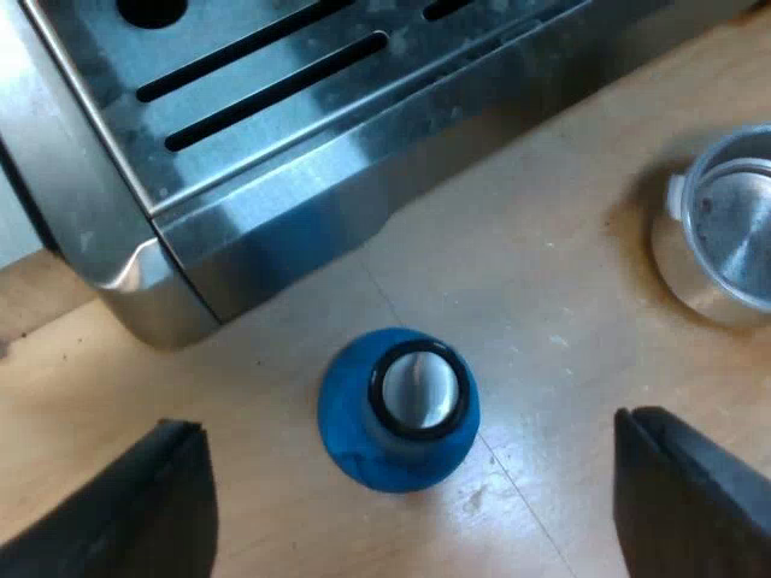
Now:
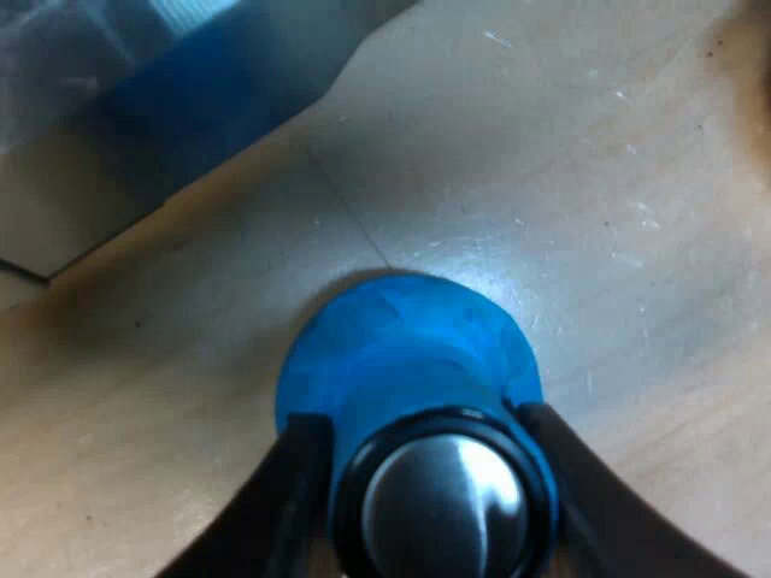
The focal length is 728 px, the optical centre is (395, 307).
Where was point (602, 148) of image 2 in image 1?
[541, 274]
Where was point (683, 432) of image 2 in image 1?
[601, 455]
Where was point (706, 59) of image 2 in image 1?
[604, 228]
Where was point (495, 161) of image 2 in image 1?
[476, 279]
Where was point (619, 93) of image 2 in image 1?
[551, 244]
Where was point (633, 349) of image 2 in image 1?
[564, 397]
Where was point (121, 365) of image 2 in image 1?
[248, 384]
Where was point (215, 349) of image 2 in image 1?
[303, 378]
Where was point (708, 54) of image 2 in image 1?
[606, 225]
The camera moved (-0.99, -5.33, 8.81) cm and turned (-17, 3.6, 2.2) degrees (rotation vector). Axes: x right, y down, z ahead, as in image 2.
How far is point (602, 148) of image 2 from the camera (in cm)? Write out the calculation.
Same point in image 1: (541, 274)
Lens distortion: small
Corrected for the turn = (541, 274) rotated by (17, -3.6, -2.2) degrees = (495, 44)
Disparity in x = 495 − 602 = -107 px
Pixels from centre = 495 − 395 = 100 px
Depth = (focal length × move right − pixels from centre × move ahead) / disparity = (728 × (-0.99) − 100 × 8.81) / (-107) = (-720.72 − 881) / (-107) = -1601.72 / (-107) = 15.0 cm
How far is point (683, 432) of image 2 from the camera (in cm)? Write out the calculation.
Same point in image 1: (601, 455)
Lens distortion: small
Corrected for the turn = (601, 455) rotated by (17, -3.6, -2.2) degrees = (551, 229)
Disparity in y = 229 − 432 = -203 px
Pixels from centre = 229 − 307 = -78 px
Depth = (focal length × move down − pixels from centre × move ahead) / disparity = (728 × (-5.33) − (-78) × 8.81) / (-203) = (-3880.24 − (-687.18)) / (-203) = -3193.06 / (-203) = 15.7 cm
